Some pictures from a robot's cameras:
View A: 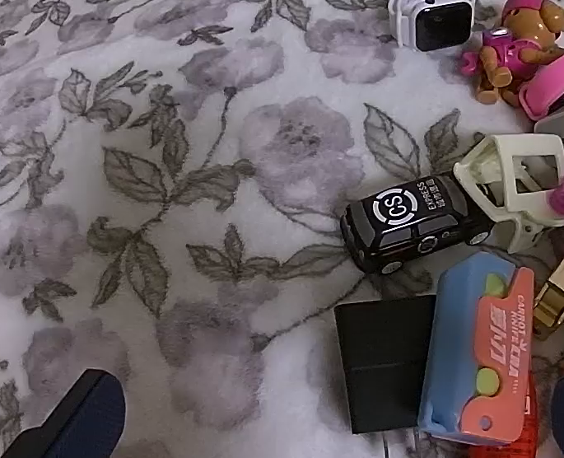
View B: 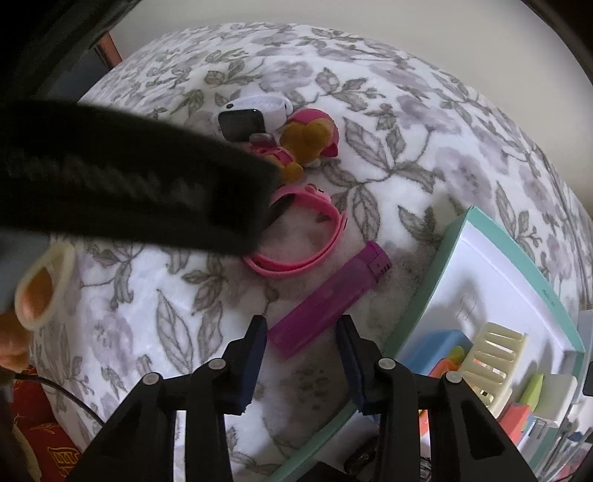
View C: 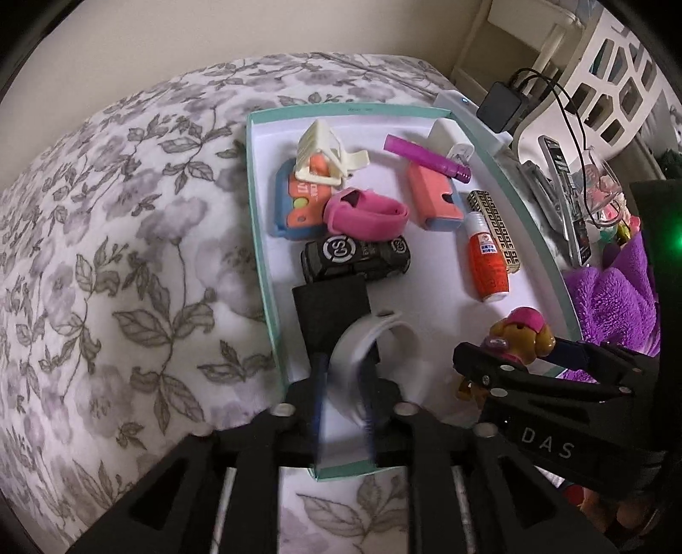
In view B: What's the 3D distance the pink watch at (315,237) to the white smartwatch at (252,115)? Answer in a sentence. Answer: The distance is about 9.8 centimetres.
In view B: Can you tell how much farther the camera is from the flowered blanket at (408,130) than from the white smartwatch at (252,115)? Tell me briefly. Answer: About 2.1 centimetres further away.
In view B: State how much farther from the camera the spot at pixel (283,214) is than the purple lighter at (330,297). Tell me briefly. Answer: About 2.2 centimetres further away.
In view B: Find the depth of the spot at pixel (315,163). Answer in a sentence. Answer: The camera is 14.6 centimetres from the spot at pixel (315,163).
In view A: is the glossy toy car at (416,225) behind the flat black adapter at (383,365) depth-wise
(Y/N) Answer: Y
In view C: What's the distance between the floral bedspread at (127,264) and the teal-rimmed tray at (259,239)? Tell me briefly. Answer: Around 12.4 centimetres.
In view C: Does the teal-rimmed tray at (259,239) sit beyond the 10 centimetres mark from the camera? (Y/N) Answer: Y
